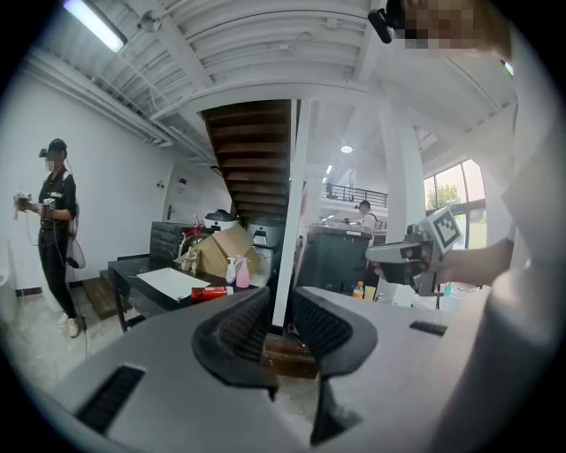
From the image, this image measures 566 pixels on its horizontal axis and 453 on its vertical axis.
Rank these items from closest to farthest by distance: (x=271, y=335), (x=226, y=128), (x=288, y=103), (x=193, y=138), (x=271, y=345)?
1. (x=271, y=345)
2. (x=271, y=335)
3. (x=288, y=103)
4. (x=226, y=128)
5. (x=193, y=138)

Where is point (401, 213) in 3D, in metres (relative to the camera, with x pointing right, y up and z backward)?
(0.921, 0.081, -0.837)

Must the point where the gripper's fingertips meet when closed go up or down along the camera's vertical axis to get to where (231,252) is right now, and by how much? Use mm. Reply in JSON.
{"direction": "down", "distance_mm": 149}

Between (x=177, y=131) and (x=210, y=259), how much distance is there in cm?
224.8

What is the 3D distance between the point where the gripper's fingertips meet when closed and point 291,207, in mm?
985

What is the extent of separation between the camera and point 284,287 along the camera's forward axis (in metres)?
1.044

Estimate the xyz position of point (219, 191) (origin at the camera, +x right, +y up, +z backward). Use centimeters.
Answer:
(-218.7, 113.5, -433.7)

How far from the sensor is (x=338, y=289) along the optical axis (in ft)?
3.371

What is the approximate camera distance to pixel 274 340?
3.093ft

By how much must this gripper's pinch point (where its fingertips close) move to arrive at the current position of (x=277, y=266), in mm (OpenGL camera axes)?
(-87, -585, -1827)

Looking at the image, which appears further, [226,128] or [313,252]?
[226,128]

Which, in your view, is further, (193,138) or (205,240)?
(193,138)

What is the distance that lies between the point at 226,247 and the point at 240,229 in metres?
0.442

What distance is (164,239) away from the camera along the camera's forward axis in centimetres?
111.9

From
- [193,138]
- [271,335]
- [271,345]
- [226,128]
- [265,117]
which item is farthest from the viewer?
[193,138]

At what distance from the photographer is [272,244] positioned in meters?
1.896

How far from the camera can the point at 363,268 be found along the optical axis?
1.063m

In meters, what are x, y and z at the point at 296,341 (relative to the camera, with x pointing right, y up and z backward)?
(0.124, -1.028, -0.947)

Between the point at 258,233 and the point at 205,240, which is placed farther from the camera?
the point at 258,233

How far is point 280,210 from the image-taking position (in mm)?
2991

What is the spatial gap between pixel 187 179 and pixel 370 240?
385.4 cm

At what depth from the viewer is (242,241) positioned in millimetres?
1158

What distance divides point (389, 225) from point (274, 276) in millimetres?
1571

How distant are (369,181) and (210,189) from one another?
20.693 feet

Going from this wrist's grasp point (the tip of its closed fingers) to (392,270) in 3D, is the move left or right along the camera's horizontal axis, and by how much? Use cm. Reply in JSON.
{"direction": "right", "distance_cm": 23.1}

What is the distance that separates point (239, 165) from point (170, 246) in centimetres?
166.1

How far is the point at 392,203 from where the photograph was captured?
956 millimetres
